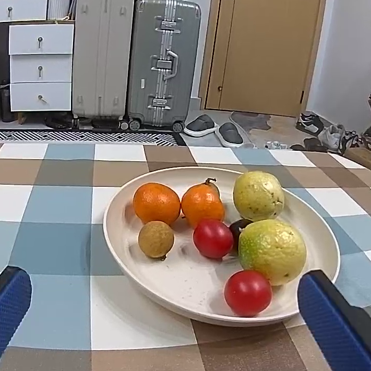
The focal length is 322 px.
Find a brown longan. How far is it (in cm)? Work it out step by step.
Position in the image: (156, 239)
Edge pixels: (147, 256), (164, 222)
Apparent size = √((164 - 147)² + (256 - 222)²) = 38 px
Actual size ≈ 3.5 cm
Depth = focal length × actual size / apparent size = 322 × 3.5 / 38 = 29.7 cm
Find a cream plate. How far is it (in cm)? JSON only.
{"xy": [322, 234], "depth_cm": 30.9}
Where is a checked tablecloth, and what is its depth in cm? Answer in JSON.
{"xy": [6, 215], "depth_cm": 31.9}
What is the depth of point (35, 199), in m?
0.355
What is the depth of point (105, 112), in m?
1.996
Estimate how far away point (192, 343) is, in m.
0.215
